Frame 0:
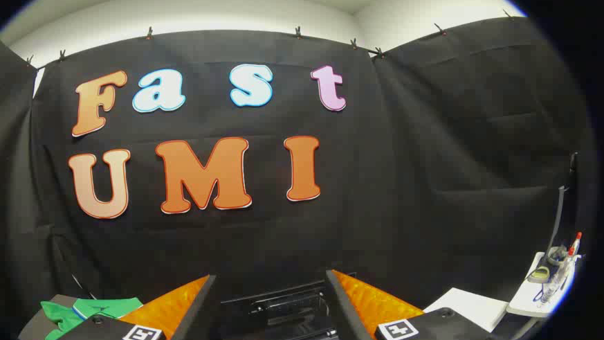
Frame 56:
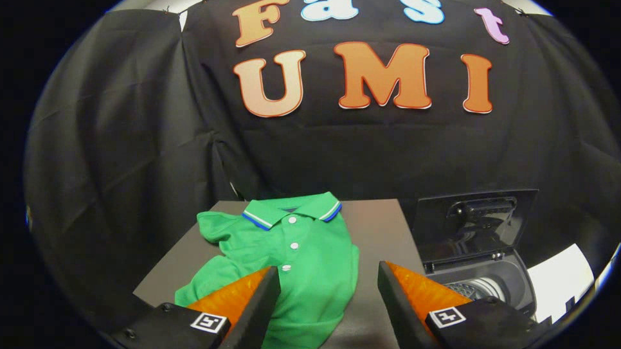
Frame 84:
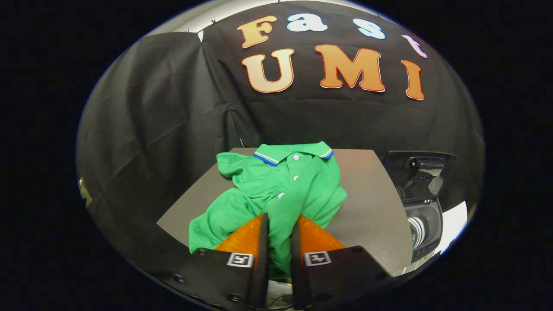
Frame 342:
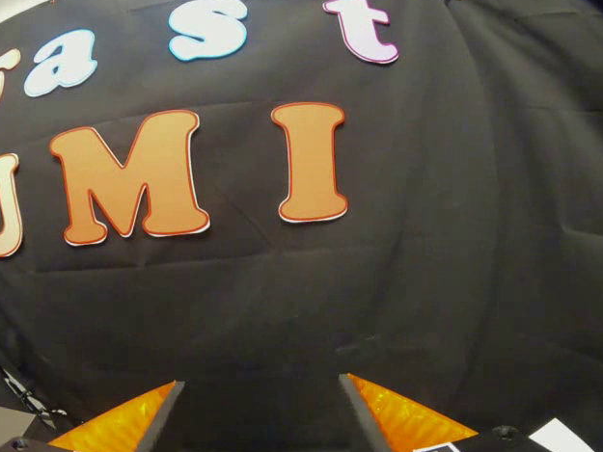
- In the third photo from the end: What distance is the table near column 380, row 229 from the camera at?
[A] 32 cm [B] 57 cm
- [A]
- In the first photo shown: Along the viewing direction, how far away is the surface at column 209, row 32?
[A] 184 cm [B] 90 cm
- [B]
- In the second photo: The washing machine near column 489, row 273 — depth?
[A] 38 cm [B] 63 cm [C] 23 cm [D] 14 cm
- [A]
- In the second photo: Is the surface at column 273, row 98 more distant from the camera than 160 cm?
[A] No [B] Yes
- [A]
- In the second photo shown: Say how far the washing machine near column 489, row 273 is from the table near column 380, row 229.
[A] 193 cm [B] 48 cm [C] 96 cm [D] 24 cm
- [B]
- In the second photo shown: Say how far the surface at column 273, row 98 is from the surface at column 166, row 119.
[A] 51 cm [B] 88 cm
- [A]
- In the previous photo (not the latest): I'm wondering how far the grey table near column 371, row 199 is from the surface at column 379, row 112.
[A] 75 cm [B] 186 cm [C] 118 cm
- [A]
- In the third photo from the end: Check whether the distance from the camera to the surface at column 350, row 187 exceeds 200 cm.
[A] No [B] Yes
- [A]
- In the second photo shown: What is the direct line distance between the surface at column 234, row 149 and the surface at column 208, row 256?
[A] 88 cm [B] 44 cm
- [A]
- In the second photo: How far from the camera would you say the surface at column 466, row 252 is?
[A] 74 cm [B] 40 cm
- [B]
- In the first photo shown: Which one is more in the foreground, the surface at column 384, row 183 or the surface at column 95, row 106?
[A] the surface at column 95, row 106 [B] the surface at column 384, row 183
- [A]
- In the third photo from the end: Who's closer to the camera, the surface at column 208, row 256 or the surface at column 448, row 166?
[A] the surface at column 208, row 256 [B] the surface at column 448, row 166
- [A]
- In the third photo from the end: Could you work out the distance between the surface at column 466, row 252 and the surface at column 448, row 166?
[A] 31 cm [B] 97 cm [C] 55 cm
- [C]
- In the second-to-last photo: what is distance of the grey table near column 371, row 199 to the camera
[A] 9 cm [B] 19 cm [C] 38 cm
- [B]
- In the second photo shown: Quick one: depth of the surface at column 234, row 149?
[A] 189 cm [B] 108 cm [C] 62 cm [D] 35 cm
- [B]
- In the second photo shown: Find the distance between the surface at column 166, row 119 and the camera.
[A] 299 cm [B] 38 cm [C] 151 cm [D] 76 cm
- [D]
